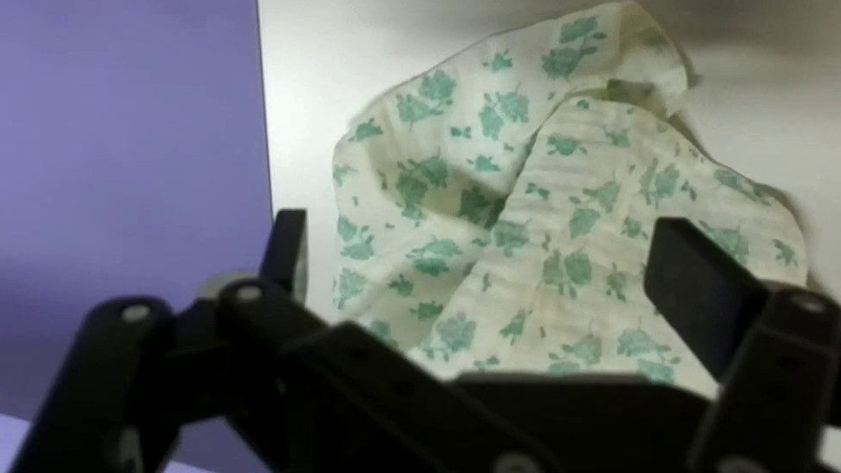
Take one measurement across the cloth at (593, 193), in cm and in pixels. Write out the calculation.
True size ≈ 18.0 cm
Edges: (334, 177), (782, 205)
Size in the image = √((782 - 334)² + (205 - 177)²) = 449 px
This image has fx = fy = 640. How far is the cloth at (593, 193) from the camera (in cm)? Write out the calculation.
Depth = focal length × true size / size in the image = 640 × 18.0 / 449 = 25.7 cm
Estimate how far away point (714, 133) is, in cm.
25.9
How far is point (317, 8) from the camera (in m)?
0.26
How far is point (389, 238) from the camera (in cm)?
25.7
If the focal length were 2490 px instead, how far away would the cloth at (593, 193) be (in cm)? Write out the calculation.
Depth = focal length × true size / size in the image = 2490 × 18.0 / 449 = 99.8 cm
